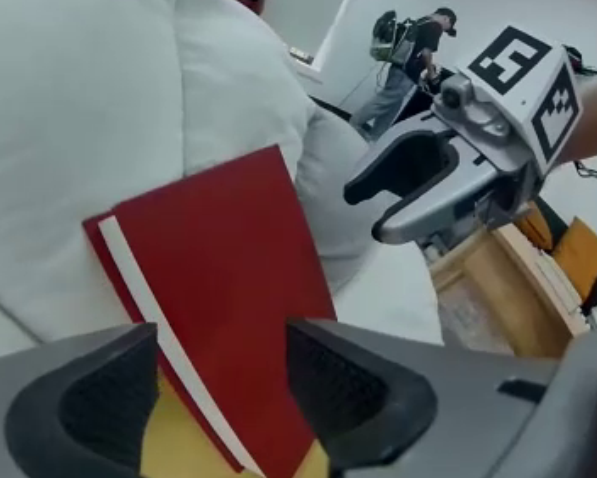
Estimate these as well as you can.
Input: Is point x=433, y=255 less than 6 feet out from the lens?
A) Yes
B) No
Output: A)
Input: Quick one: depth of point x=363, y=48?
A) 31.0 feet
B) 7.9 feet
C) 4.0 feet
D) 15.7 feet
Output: B)
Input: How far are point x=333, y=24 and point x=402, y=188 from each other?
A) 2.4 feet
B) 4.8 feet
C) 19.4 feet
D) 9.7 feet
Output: D)
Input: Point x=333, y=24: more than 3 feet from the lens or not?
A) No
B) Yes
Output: B)
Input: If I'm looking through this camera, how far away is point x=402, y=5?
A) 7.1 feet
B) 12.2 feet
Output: A)
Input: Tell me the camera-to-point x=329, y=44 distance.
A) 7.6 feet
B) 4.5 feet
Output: A)
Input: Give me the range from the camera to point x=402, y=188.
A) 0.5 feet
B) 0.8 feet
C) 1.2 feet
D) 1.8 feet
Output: B)
